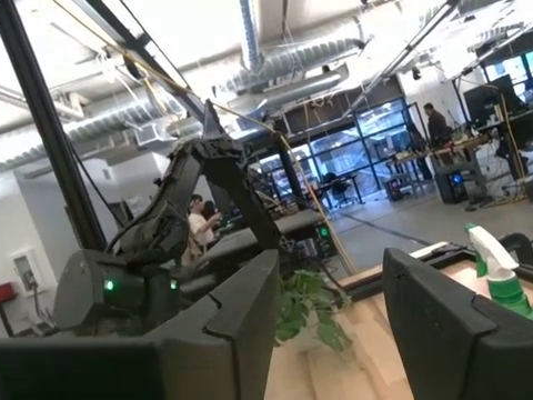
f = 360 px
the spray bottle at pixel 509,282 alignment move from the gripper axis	20.7 cm to the right, 15.4 cm down
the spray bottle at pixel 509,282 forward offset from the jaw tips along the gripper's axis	22.6 cm
